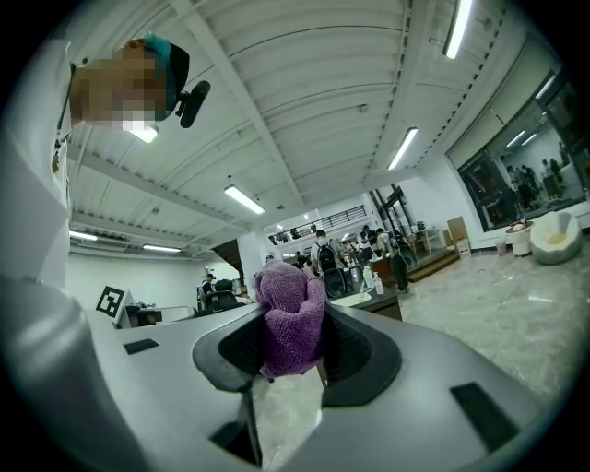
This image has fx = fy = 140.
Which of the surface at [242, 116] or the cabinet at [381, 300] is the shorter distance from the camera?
The cabinet at [381, 300]

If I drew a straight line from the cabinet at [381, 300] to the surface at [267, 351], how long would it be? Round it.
4 feet

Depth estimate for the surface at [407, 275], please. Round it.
9 feet

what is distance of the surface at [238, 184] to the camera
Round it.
8 feet

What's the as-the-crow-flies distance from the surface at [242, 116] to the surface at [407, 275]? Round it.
14 feet

